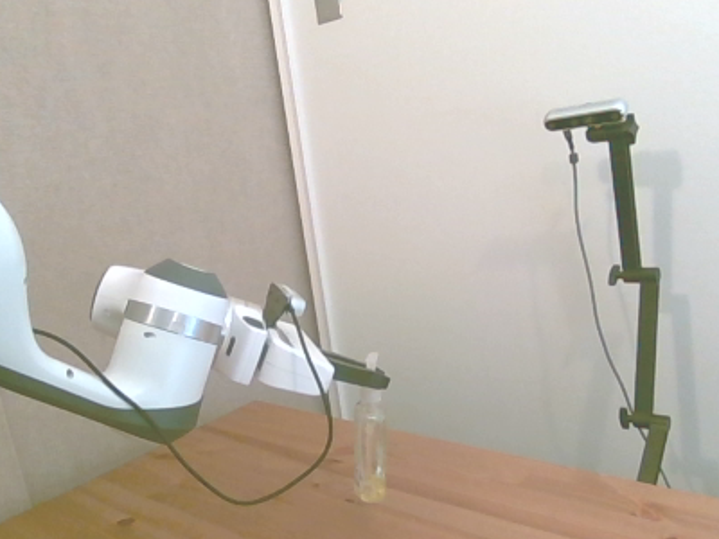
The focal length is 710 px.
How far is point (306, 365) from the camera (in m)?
0.759
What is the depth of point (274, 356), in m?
0.755
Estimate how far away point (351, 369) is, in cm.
85.8
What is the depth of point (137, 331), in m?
0.682
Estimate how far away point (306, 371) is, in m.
0.760
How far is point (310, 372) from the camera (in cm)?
76.1
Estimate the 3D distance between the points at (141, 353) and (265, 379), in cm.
13.9
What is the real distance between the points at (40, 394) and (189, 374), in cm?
14.1
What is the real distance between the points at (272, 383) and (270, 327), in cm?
8.9
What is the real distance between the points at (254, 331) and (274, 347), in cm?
2.7
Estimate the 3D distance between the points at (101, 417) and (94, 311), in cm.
15.4
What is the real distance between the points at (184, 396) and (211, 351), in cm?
5.4
